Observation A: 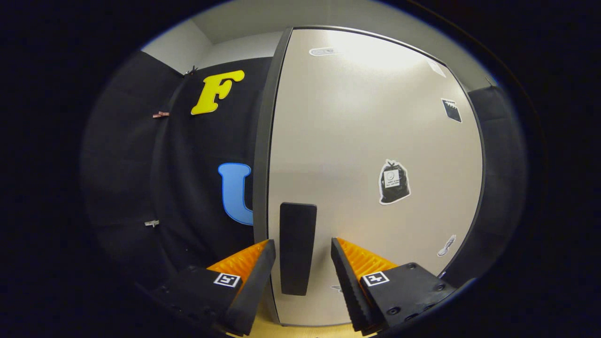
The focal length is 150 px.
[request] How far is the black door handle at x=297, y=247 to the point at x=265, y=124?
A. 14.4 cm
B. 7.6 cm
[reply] A
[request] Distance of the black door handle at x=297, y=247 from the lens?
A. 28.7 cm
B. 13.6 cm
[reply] B
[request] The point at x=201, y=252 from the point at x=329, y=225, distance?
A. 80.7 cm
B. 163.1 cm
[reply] A
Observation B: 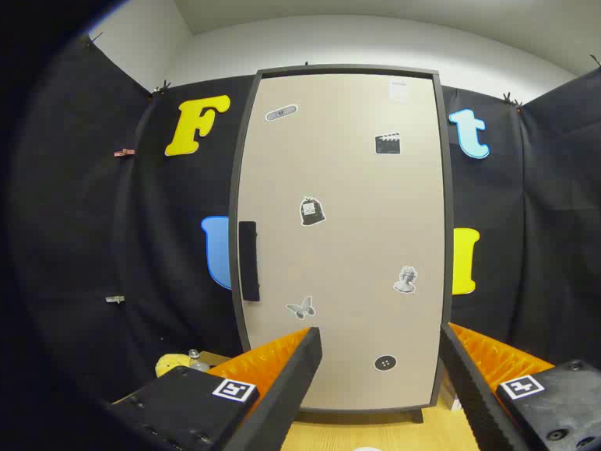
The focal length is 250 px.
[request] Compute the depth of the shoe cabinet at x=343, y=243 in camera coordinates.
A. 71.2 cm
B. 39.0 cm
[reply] B
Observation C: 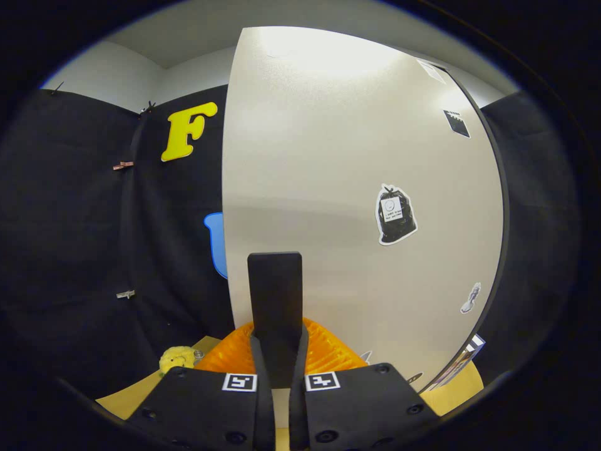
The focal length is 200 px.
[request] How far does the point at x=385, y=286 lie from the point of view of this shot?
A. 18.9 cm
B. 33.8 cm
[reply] A
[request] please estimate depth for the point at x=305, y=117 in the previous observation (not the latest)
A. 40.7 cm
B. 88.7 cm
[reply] A
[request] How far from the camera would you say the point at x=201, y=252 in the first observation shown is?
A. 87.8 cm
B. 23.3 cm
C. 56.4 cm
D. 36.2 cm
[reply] C
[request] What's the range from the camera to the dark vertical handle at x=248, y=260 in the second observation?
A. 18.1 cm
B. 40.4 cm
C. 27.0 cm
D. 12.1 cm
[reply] B
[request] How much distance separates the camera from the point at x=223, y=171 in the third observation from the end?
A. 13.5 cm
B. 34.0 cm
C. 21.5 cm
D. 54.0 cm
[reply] D
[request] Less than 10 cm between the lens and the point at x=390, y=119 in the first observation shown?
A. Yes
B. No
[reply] B
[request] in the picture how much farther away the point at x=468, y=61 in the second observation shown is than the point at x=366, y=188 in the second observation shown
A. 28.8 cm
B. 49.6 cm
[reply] B
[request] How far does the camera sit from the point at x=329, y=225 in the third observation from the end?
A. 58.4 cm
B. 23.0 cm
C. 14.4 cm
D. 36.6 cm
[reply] C
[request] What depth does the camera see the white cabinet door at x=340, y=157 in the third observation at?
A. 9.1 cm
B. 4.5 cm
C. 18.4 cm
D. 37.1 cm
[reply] C
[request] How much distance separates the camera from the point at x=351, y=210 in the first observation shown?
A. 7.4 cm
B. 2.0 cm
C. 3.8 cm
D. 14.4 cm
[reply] D
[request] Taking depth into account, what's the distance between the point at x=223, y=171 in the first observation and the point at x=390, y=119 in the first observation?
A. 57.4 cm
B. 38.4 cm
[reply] A
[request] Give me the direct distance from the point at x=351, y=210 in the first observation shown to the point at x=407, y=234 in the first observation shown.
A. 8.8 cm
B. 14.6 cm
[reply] A
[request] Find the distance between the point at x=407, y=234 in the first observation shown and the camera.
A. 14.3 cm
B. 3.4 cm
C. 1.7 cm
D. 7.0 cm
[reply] A
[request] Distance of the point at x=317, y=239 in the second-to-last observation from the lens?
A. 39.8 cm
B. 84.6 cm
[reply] A
